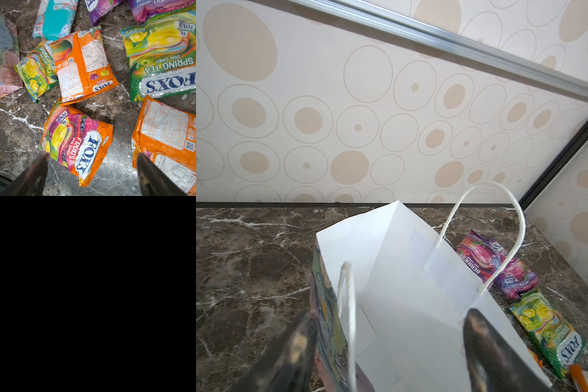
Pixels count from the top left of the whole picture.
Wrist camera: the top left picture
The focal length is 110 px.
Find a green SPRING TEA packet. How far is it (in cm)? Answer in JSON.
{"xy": [169, 55], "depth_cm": 18.5}
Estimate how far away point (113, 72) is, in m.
0.25
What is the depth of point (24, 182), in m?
0.07
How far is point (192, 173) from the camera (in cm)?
16.2
